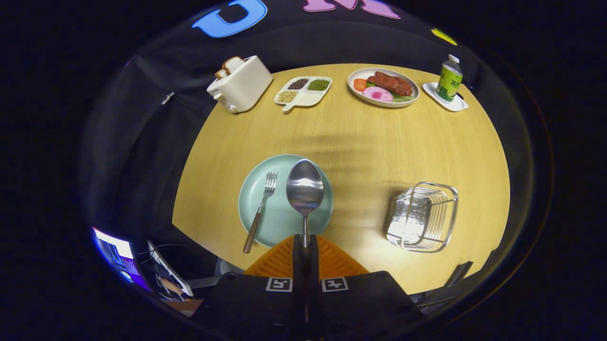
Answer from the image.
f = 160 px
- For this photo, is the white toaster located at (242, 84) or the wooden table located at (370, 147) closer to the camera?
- the wooden table
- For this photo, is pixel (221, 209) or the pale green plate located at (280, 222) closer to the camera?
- the pale green plate located at (280, 222)
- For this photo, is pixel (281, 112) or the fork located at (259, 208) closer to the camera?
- the fork located at (259, 208)
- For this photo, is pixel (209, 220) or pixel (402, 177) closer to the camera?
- pixel (402, 177)
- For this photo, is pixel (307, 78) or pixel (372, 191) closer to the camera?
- pixel (372, 191)
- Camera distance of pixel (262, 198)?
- 318 mm
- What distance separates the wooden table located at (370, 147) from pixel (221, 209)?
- 392 mm
